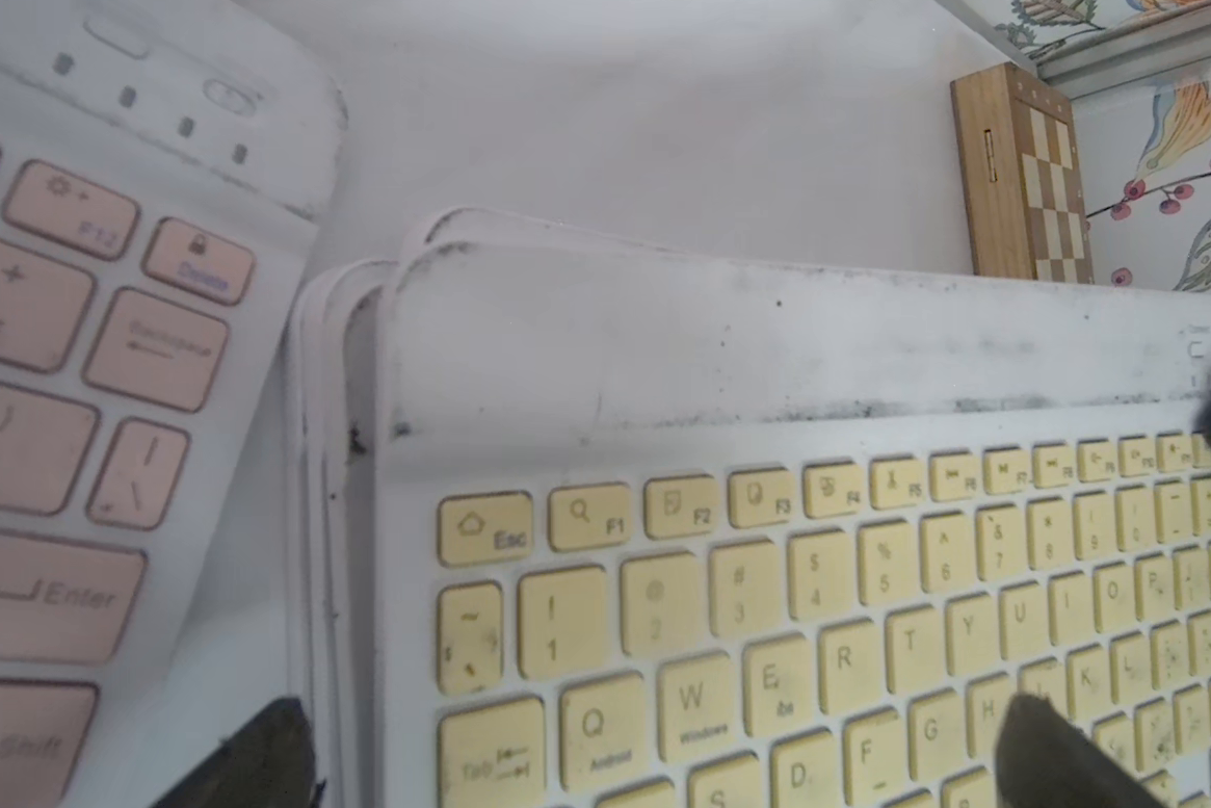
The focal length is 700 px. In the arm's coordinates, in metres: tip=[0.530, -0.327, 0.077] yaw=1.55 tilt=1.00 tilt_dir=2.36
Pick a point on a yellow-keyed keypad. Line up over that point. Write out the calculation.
Yellow-keyed keypad: pixel (806, 654)
Spot straight below the gripper: (566, 707)
Error right in the picture: about 0.043 m
Error up in the picture: about 0.003 m
Picture right, in the arm's axes = (cos(yaw), sin(yaw)) = (cos(1.55), sin(1.55)) = (0.021, 1.000)
Picture up, in the arm's axes = (-sin(yaw), cos(yaw)) = (-1.000, 0.021)
Move = error right * picture right + error up * picture up = 0.043 * (0.021, 1.000) + 0.003 * (-1.000, 0.021) = (-0.002, 0.043) m
Goal = tip + move = (0.530, -0.327) + (-0.002, 0.043) = (0.528, -0.284) m
Length of the move = sqrt((-0.002)^2 + 0.043^2) = 0.043 m
Lined up before the move (within 0.02 m)? 0.043 >= 0.02, so no
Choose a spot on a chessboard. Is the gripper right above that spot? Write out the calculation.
Chessboard: pixel (1036, 188)
Spot straight below the gripper: (566, 707)
Error right in the picture: about 0.313 m
Error up in the picture: about 0.174 m
Picture right, in the arm's axes = (cos(yaw), sin(yaw)) = (cos(1.55), sin(1.55)) = (0.021, 1.000)
Picture up, in the arm's axes = (-sin(yaw), cos(yaw)) = (-1.000, 0.021)
Move = error right * picture right + error up * picture up = 0.313 * (0.021, 1.000) + 0.174 * (-1.000, 0.021) = (-0.167, 0.317) m
Goal = tip + move = (0.530, -0.327) + (-0.167, 0.317) = (0.363, -0.010) m
Length of the move = sqrt((-0.167)^2 + 0.317^2) = 0.358 m
Lined up (within 0.02 m)? 0.358 >= 0.02, so no
